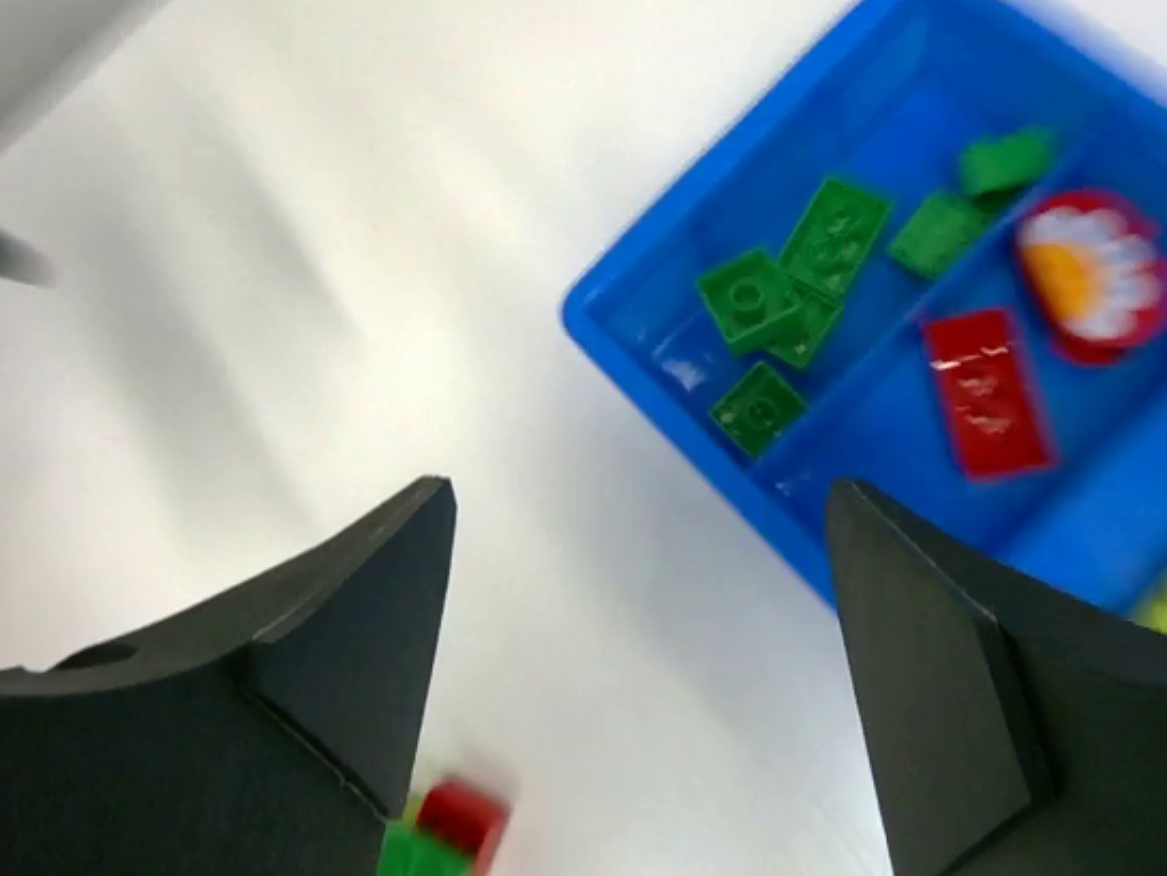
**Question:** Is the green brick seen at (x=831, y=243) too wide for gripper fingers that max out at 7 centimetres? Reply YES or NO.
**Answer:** NO

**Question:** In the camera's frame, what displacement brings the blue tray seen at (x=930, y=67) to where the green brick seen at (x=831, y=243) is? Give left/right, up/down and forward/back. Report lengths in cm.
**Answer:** left: 4.5 centimetres, then down: 7.7 centimetres, then back: 1.0 centimetres

